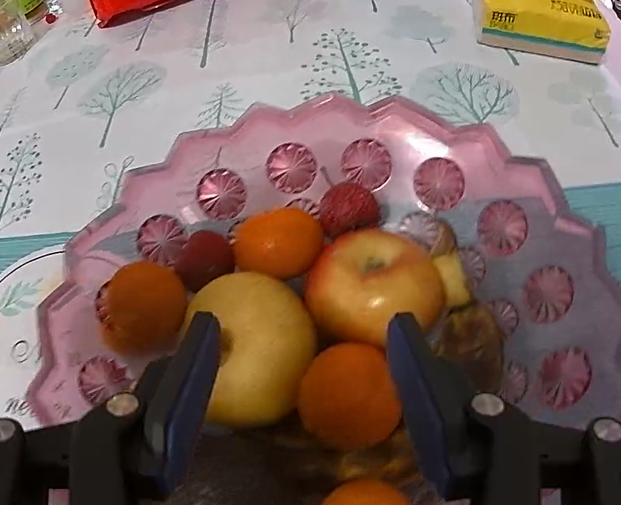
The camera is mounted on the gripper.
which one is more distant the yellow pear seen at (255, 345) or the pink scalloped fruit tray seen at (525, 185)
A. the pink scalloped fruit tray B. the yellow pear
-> A. the pink scalloped fruit tray
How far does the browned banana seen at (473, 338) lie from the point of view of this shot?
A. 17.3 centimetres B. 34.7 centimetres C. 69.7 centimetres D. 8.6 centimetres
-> A. 17.3 centimetres
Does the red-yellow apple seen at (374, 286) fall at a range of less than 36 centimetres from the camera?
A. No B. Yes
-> B. Yes
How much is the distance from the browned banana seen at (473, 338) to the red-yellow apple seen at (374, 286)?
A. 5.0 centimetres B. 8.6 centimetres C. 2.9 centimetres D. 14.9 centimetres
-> A. 5.0 centimetres
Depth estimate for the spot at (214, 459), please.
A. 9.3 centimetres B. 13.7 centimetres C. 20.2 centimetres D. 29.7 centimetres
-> B. 13.7 centimetres
